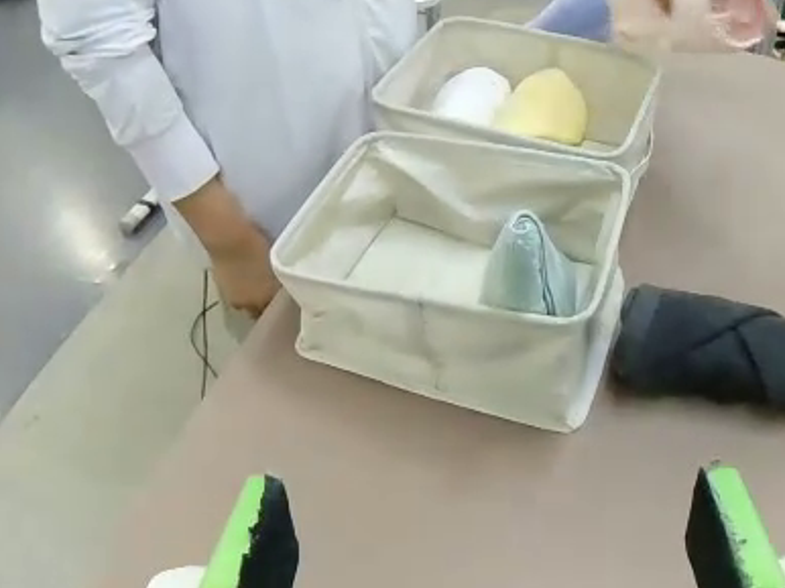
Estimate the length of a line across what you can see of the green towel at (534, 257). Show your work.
Actual span ≈ 7.4 cm
Edges: (527, 312), (539, 219)
Span in pixels = sqrt((539 - 527)^2 + (312 - 219)^2) = 94 px
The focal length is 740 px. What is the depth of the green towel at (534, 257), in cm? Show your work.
Distance from the camera = focal length * actual span / span in pixels = 740 * 7.4 / 94 = 58.3 cm
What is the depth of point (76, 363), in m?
1.77
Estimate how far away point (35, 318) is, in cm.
188.2
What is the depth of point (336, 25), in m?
0.77
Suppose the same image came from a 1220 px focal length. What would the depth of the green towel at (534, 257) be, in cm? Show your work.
Distance from the camera = focal length * actual span / span in pixels = 1220 * 7.4 / 94 = 96.0 cm
